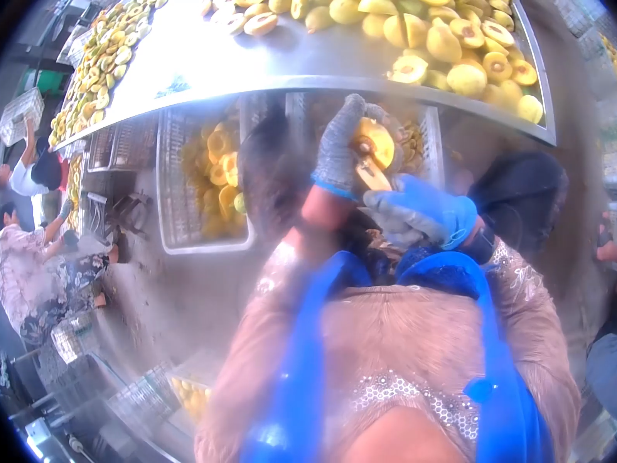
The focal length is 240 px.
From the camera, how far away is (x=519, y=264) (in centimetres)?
21.5

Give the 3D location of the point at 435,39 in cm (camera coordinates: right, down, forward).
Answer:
(19.2, -30.4, 23.8)

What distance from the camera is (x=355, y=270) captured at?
0.982 ft

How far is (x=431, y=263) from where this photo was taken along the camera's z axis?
231 mm

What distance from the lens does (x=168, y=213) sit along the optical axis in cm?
67.4

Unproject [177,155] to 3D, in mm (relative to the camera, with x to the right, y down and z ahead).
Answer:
(-463, -268, 715)

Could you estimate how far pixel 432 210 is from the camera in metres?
0.231

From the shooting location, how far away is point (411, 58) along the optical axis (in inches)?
11.23

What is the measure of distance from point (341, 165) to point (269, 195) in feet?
0.534

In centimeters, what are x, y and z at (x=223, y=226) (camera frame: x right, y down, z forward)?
(-30.4, -1.8, 80.8)

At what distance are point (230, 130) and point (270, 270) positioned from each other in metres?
0.527

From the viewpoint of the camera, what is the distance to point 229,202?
703 mm

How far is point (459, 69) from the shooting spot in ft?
0.793

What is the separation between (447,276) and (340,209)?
15.6 cm

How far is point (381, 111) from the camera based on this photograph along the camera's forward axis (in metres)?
0.224
